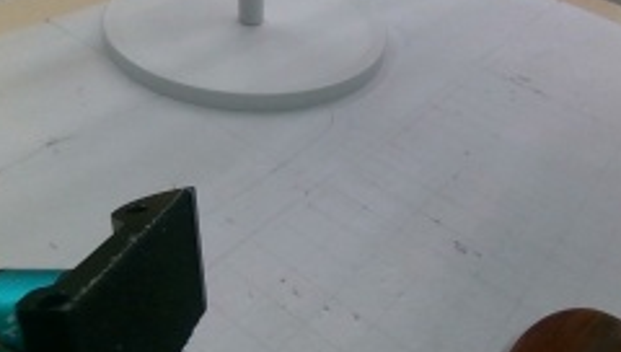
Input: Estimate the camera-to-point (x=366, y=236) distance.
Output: approx. 293 millimeters
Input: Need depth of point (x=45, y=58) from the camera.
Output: approx. 396 millimeters
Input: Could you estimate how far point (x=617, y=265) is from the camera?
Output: approx. 290 millimeters
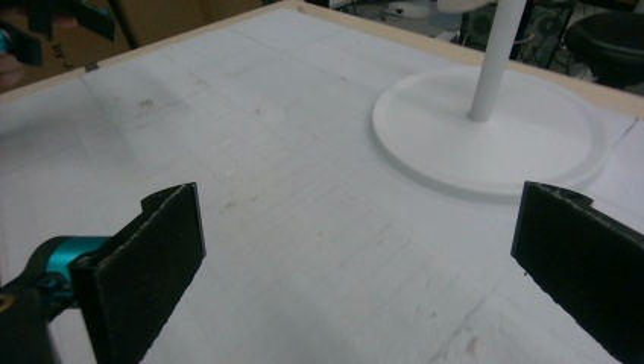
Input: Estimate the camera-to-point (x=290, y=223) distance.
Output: approx. 257 millimeters
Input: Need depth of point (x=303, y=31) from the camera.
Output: approx. 556 millimeters
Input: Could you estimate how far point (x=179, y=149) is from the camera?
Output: approx. 342 millimeters
